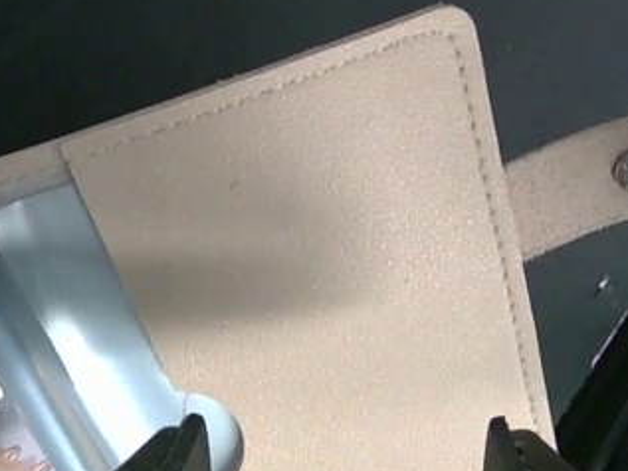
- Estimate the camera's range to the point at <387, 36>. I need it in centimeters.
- About 10.5 centimeters.
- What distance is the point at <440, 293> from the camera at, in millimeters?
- Roughly 122 millimeters.
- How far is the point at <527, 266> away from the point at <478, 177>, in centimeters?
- My estimate is 14.9 centimeters.
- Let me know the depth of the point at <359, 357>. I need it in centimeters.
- Roughly 12.3 centimeters from the viewpoint.
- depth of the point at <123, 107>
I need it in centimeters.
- I'd estimate 12.8 centimeters.
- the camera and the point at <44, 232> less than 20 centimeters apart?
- yes
